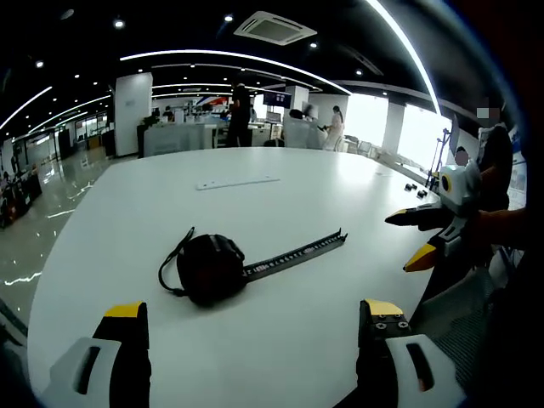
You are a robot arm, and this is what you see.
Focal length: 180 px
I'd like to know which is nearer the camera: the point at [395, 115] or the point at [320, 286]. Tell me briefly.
The point at [320, 286], I think.
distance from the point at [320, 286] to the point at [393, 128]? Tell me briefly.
My estimate is 568.6 cm.
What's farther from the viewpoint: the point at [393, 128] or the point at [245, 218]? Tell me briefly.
The point at [393, 128] is the farther one.
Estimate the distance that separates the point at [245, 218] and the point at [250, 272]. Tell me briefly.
About 16.2 cm.
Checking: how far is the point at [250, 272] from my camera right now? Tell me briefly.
26.3 cm, roughly.
